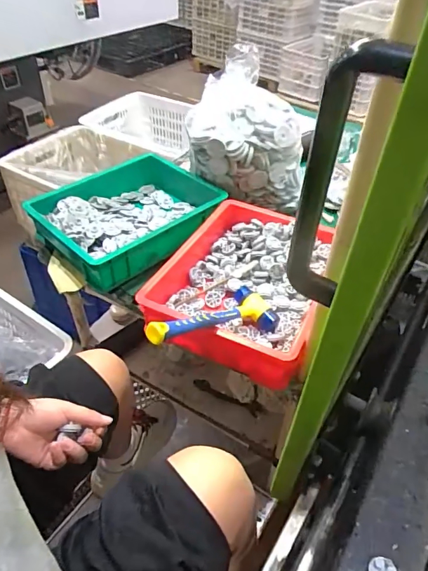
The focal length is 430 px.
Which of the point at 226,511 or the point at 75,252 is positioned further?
the point at 75,252

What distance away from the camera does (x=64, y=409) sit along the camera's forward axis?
520 millimetres

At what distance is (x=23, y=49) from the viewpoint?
7.479 feet

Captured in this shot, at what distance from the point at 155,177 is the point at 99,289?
36.8 cm

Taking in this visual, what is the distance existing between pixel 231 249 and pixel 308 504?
51.8 centimetres

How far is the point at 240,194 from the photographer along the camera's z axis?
3.176ft

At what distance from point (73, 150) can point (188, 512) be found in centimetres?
143.1

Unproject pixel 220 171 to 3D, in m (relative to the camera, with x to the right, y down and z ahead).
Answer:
(0.015, -0.248, 0.932)

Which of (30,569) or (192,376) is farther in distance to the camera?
(192,376)

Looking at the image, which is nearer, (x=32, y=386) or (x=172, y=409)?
(x=32, y=386)

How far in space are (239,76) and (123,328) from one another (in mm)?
643

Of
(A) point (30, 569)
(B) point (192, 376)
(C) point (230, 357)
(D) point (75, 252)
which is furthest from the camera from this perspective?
(B) point (192, 376)

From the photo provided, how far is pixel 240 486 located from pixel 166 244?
0.512 m

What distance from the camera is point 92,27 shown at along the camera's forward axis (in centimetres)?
221.7

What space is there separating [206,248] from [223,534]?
0.533m

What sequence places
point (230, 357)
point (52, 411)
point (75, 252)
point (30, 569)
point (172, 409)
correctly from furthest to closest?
point (172, 409) > point (75, 252) > point (230, 357) > point (52, 411) > point (30, 569)

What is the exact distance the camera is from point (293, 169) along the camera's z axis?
94.0cm

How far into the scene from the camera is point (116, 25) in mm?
2223

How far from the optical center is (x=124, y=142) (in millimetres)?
1501

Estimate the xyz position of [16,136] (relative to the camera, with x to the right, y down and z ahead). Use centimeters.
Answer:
(-111.9, -84.3, 241.9)

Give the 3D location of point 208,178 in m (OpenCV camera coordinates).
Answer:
(-0.012, -0.243, 0.975)

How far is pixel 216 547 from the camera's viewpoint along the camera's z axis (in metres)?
0.444

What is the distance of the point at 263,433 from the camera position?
88.0 centimetres
